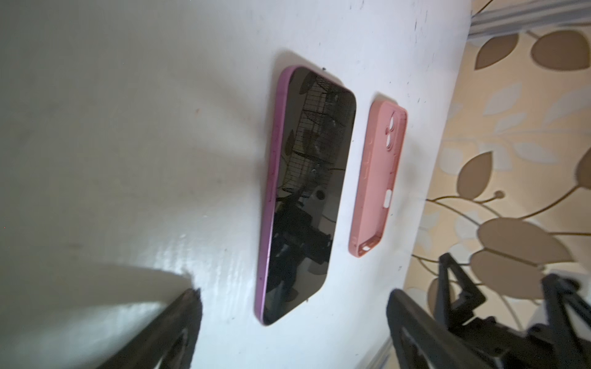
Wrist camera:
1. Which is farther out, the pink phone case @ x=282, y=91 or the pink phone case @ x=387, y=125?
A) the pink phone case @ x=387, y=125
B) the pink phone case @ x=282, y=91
A) the pink phone case @ x=387, y=125
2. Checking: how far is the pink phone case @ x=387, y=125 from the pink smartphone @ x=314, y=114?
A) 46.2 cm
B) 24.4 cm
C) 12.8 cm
C) 12.8 cm
